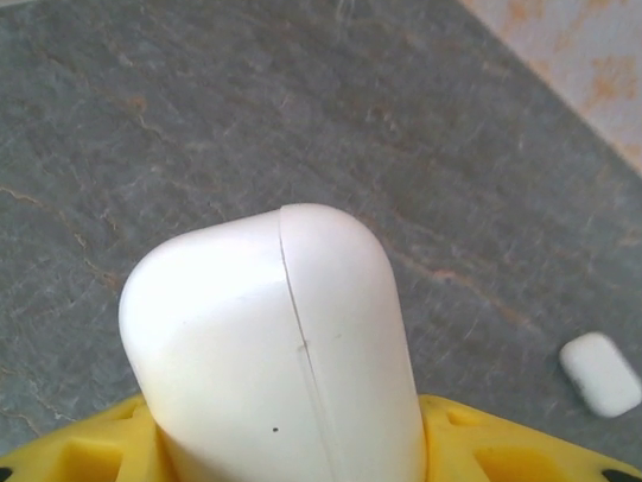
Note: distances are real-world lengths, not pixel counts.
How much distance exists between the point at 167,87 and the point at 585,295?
427 mm

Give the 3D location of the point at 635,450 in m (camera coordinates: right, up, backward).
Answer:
(0.233, -0.155, -0.349)

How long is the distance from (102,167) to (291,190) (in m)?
0.161

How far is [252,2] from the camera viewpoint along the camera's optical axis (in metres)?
0.528

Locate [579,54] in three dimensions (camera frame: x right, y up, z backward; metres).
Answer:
(0.291, 0.211, -0.531)

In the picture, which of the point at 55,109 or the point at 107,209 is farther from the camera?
the point at 55,109

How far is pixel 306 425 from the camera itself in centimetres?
6.9

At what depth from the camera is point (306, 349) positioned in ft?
0.222

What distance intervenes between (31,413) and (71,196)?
0.168m

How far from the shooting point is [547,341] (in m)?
0.381

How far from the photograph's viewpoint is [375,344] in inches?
2.79

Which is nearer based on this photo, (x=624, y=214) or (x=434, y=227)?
(x=434, y=227)

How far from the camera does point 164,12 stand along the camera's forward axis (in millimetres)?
495

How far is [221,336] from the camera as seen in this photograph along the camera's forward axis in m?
0.066

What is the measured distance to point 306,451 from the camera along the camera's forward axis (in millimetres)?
70

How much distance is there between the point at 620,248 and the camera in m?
0.444

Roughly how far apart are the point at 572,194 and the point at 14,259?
49.9cm

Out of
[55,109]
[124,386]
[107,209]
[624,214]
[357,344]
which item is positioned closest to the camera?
[357,344]

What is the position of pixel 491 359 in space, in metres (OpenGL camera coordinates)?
(0.133, -0.092, -0.364)

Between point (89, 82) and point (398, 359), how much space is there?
17.93 inches

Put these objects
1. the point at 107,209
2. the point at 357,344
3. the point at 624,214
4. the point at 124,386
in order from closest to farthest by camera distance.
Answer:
the point at 357,344 < the point at 124,386 < the point at 107,209 < the point at 624,214

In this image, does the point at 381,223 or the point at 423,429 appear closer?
the point at 423,429

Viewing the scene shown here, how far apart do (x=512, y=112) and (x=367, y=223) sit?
23.6cm
